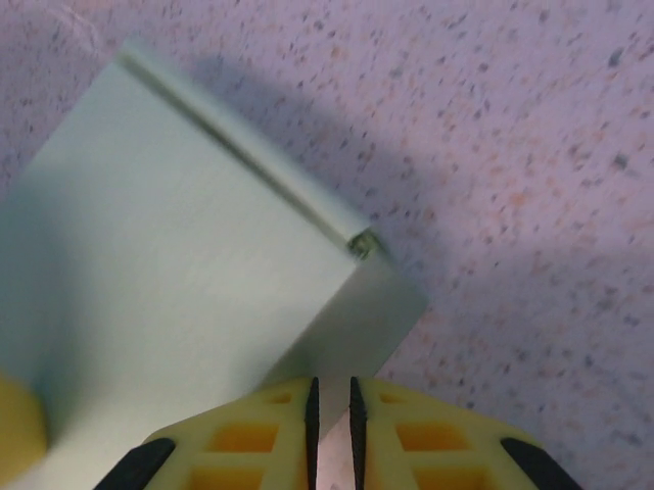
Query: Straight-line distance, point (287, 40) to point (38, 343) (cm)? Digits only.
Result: 13.2
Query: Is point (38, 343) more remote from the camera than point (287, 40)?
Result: nope
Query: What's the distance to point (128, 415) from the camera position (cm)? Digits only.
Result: 9.1
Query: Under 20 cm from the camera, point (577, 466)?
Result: yep
